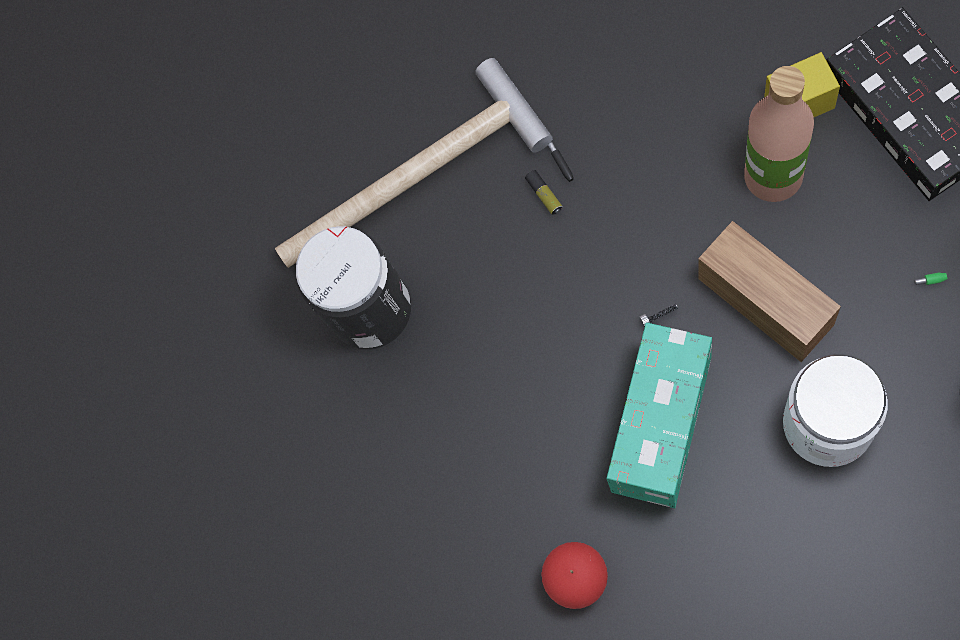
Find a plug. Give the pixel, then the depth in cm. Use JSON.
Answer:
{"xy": [561, 162], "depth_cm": 155.3}

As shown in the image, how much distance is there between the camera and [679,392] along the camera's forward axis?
139.0 centimetres

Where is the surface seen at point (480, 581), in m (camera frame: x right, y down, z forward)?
(0.000, 0.257, 1.459)

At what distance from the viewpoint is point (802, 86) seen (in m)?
1.303

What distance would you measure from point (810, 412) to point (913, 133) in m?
0.331

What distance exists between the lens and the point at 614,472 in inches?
54.29

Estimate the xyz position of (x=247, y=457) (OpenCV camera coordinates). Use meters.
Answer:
(-0.239, 0.141, 1.525)

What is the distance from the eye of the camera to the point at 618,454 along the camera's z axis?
1383mm

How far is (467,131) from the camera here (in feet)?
5.115

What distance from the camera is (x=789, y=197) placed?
1.517m

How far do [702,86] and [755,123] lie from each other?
0.190m

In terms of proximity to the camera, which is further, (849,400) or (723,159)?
(723,159)

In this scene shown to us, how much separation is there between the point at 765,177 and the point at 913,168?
0.502 feet

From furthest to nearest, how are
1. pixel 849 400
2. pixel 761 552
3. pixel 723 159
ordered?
pixel 723 159 > pixel 761 552 > pixel 849 400

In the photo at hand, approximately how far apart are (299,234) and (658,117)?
39.7 cm

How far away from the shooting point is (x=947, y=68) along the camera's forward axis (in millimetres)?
1489

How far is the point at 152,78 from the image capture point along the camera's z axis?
1656 millimetres

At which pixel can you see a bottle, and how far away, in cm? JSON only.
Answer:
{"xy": [779, 138], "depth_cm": 137.2}

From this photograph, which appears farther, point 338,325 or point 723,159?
point 723,159
